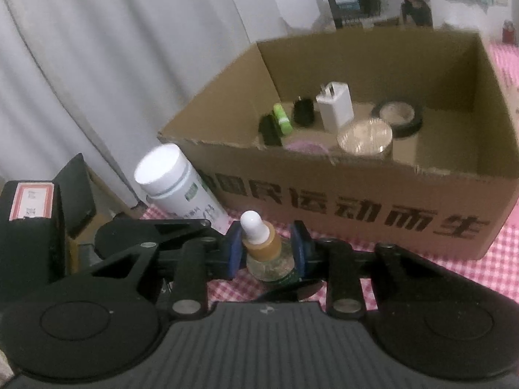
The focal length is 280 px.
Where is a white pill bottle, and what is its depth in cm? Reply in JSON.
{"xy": [175, 184], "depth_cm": 22.5}
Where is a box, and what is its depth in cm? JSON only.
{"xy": [342, 202], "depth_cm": 18.9}
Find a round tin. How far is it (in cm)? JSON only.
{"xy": [365, 139], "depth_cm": 24.8}
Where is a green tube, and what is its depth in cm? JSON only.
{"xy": [282, 119], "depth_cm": 36.5}
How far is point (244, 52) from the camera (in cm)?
34.5
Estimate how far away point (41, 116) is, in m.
0.739
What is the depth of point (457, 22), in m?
1.167
